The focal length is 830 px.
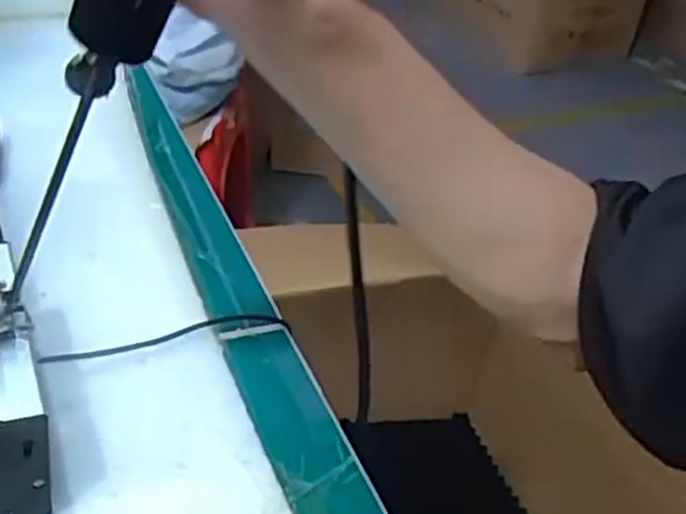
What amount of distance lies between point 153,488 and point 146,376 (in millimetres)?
72

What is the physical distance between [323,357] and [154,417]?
2.261 ft

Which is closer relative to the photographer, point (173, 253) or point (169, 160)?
point (173, 253)

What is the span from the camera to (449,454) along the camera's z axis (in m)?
1.230

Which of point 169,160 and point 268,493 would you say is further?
point 169,160

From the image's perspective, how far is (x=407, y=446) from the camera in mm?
1216

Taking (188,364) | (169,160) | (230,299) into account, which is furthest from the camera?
(169,160)

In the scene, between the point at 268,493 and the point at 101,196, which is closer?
the point at 268,493

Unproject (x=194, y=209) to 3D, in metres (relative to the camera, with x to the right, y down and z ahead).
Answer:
(-0.111, -0.035, 0.603)

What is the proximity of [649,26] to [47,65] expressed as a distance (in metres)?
2.159

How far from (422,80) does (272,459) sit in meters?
0.217

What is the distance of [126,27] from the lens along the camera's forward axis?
28.3 centimetres

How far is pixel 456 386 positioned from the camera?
130.1 centimetres

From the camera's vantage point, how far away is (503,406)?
1321 millimetres

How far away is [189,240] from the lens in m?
0.570

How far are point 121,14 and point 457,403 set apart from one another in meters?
1.100

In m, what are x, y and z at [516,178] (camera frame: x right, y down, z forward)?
(0.073, -0.034, 0.379)

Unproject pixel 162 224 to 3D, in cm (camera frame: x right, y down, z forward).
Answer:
(-13.0, -2.3, 57.9)

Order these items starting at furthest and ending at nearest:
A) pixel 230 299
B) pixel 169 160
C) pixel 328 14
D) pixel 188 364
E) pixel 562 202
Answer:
pixel 169 160
pixel 230 299
pixel 188 364
pixel 562 202
pixel 328 14

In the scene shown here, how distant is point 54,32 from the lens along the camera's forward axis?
745 millimetres

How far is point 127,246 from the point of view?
0.557 m

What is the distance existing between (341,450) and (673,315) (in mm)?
196

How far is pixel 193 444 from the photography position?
43.7 cm
